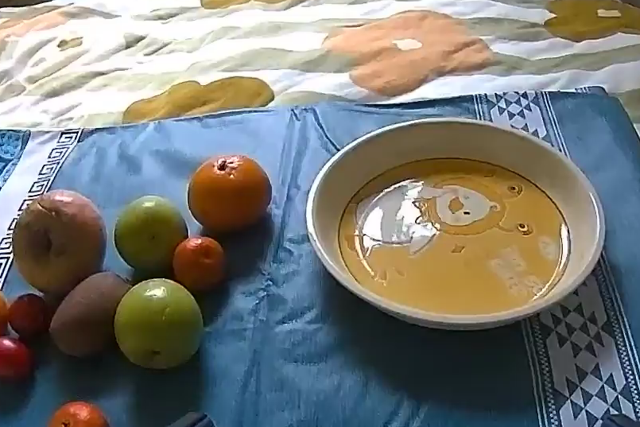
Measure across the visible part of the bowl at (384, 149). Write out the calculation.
Real size ≈ 19.9 cm
Opposite edges: (307, 223), (603, 223)
Apparent size = 603 − 307 = 296 px
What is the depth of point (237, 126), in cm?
51.8
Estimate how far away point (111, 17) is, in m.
1.131
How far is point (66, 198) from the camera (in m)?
0.359
